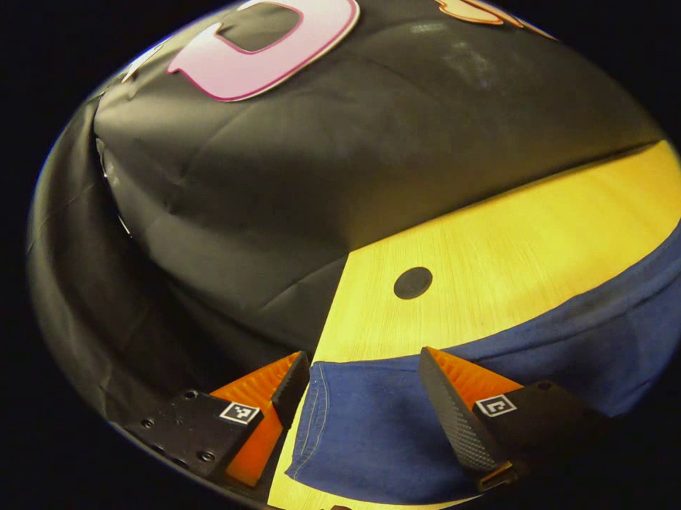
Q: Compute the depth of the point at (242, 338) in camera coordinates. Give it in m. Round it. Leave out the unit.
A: 0.59
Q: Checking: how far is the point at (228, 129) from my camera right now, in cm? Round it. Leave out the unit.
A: 35
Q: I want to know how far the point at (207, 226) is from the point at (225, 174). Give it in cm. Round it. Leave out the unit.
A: 17
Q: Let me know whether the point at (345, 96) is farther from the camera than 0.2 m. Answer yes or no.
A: Yes.
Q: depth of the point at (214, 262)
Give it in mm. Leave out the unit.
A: 539
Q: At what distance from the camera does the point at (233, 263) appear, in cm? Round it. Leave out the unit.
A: 54
